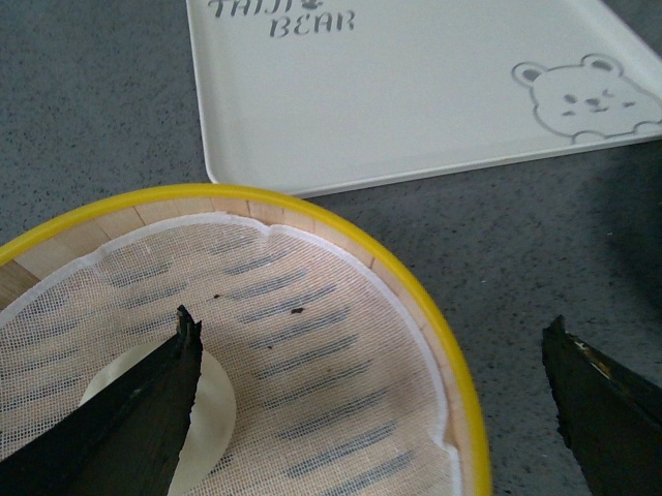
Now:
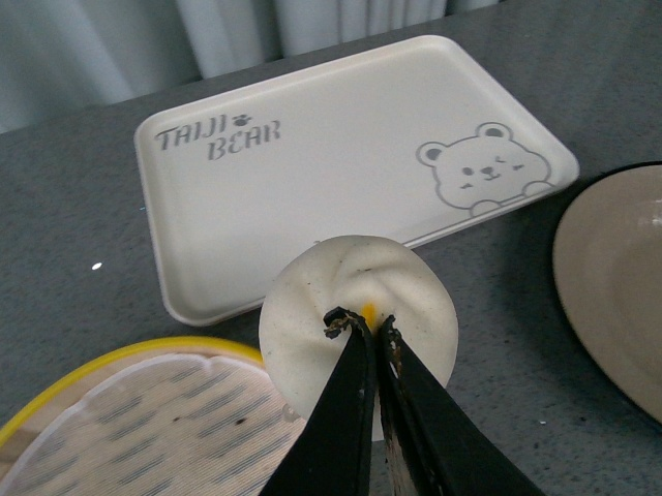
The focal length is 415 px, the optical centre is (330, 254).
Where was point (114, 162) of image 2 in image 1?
[155, 21]
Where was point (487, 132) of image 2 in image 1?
[594, 64]
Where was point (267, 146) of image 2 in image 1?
[339, 34]
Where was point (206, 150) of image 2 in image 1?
[267, 26]
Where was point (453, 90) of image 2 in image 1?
[555, 16]
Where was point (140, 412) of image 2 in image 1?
[167, 282]
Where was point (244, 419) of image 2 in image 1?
[302, 308]
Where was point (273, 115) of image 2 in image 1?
[348, 4]
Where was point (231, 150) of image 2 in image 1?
[296, 31]
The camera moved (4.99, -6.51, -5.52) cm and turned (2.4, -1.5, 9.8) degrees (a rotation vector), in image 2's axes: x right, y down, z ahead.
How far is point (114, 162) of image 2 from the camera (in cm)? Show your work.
Same point in image 1: (155, 21)
Lens distortion: small
With the camera's turn undone = (155, 21) rotated by (-2.4, 1.5, -9.8) degrees = (137, 77)
Disparity in y = 77 - 162 = -85 px
Pixels from centre = 77 - 254 = -177 px
Depth = (focal length * move down - pixels from centre * move ahead) / disparity = (415 * (-6.51) - (-177) * (-5.52)) / (-85) = (-2701.65 - 977.04) / (-85) = -3678.69 / (-85) = 43.3 cm
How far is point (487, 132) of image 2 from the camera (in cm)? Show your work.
Same point in image 1: (594, 64)
Lens distortion: small
With the camera's turn undone = (594, 64) rotated by (-2.4, 1.5, -9.8) degrees = (569, 39)
Disparity in y = 39 - 132 = -93 px
Pixels from centre = 39 - 254 = -215 px
Depth = (focal length * move down - pixels from centre * move ahead) / disparity = (415 * (-6.51) - (-215) * (-5.52)) / (-93) = (-2701.65 - 1186.8) / (-93) = -3888.45 / (-93) = 41.8 cm
